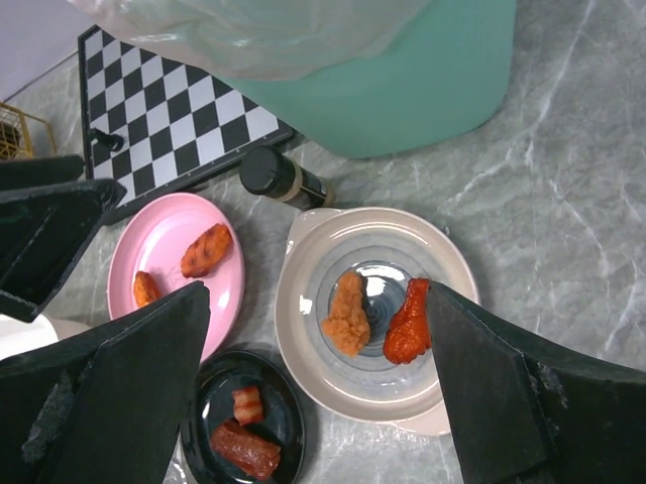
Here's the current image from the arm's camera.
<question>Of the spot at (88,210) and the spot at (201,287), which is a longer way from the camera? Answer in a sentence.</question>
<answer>Of the spot at (88,210) and the spot at (201,287), the one farther from the camera is the spot at (88,210).</answer>
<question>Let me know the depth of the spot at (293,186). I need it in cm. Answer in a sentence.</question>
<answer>The range from the camera to the spot at (293,186) is 32.5 cm.</answer>
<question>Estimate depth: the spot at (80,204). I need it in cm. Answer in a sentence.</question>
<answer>Relative to the camera, the spot at (80,204) sits at a depth of 21.4 cm.</answer>
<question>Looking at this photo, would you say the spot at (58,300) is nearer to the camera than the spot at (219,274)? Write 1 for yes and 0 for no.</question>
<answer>0</answer>
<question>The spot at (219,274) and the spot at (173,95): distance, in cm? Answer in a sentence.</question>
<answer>The distance of the spot at (219,274) from the spot at (173,95) is about 23.4 cm.</answer>
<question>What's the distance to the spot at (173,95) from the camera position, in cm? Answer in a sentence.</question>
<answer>Judging by eye, the spot at (173,95) is 48.8 cm from the camera.</answer>
